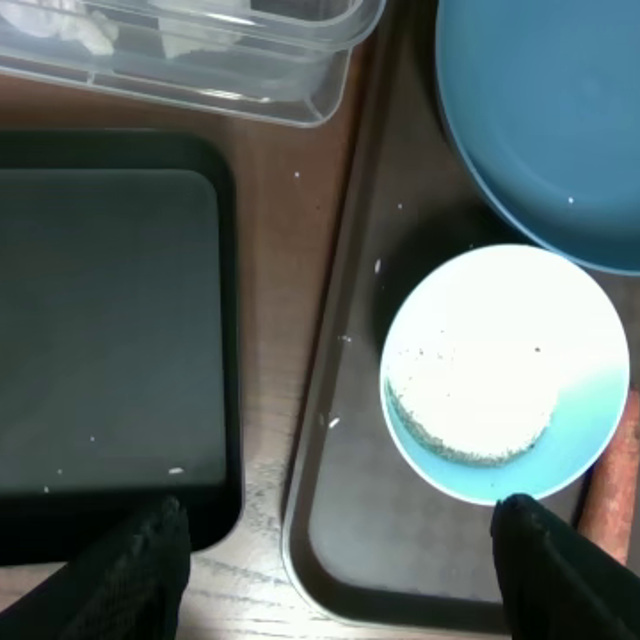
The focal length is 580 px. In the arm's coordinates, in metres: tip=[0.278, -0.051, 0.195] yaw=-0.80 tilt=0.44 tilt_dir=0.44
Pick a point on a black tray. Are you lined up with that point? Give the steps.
Black tray: pixel (2, 264)
Going straight down, the gripper lands at: (273, 370)
Offset right in the image ≈ -0.129 m
Offset up in the image ≈ 0.052 m
Image right, in the arm's axes = (cos(yaw), sin(yaw)) = (cos(-0.80), sin(-0.80)) = (0.697, -0.717)
Image up, in the arm's axes = (-sin(yaw), cos(yaw)) = (0.717, 0.697)
Move = offset right * image right + offset up * image up = -0.129 * (0.697, -0.717) + 0.052 * (0.717, 0.697) = (-0.053, 0.129) m
New position = tip + move = (0.278, -0.051) + (-0.053, 0.129) = (0.225, 0.078) m
Length of the move = sqrt((-0.053)^2 + 0.129^2) = 0.139 m
Lined up (within 0.02 m)? 0.139 >= 0.02, so no
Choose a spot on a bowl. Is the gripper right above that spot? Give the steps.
Bowl: pixel (507, 296)
Going straight down, the gripper lands at: (273, 370)
Offset right in the image ≈ 0.117 m
Offset up in the image ≈ 0.040 m
Image right, in the arm's axes = (cos(yaw), sin(yaw)) = (cos(-0.80), sin(-0.80)) = (0.697, -0.717)
Image up, in the arm's axes = (-sin(yaw), cos(yaw)) = (0.717, 0.697)
Move = offset right * image right + offset up * image up = 0.117 * (0.697, -0.717) + 0.040 * (0.717, 0.697) = (0.110, -0.056) m
New position = tip + move = (0.278, -0.051) + (0.110, -0.056) = (0.388, -0.107) m
Length of the move = sqrt(0.110^2 + (-0.056)^2) = 0.123 m
Lined up (within 0.02 m)? 0.123 >= 0.02, so no
